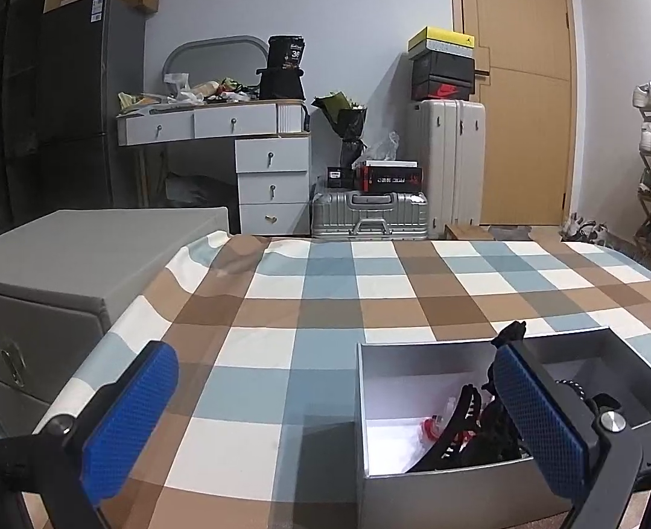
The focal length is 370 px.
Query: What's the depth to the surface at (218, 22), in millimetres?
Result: Somewhere near 1756 millimetres.
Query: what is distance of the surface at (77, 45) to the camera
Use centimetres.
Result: 133.7 centimetres or so.
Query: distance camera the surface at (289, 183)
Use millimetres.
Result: That's 1670 millimetres.
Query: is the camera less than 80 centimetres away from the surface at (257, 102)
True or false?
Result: False
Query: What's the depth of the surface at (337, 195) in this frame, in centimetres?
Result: About 145.9 centimetres.
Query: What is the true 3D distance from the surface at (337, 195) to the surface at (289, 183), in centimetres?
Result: Close to 31.6 centimetres.
